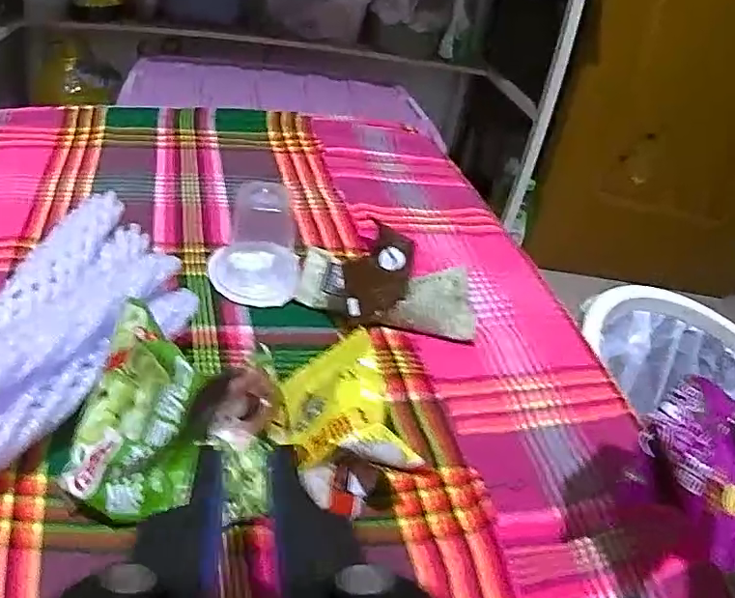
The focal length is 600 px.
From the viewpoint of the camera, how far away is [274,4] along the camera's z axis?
1067 millimetres

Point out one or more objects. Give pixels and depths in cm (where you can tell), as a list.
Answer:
- small crumpled wrapper (241, 405)
- purple wrapper (698, 462): 15.8 cm

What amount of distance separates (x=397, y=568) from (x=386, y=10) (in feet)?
3.73

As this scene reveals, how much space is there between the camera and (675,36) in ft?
3.42

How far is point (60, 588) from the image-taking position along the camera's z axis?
0.443ft

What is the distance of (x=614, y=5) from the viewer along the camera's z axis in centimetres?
99.0

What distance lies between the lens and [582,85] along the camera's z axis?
1.09 metres

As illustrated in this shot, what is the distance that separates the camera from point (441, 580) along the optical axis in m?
0.17

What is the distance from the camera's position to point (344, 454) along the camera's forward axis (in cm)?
17.2

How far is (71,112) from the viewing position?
14.45 inches

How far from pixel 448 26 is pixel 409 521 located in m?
1.15

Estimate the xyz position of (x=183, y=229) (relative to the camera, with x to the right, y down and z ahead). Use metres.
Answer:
(-0.092, -0.035, 0.286)

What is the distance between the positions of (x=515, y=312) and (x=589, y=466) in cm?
9.3

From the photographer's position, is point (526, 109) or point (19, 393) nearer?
point (19, 393)

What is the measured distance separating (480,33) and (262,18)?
1.594ft

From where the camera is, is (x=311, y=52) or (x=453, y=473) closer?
(x=453, y=473)

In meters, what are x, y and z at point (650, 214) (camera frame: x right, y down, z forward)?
(0.690, -0.198, 1.309)

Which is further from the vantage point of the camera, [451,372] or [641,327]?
[641,327]
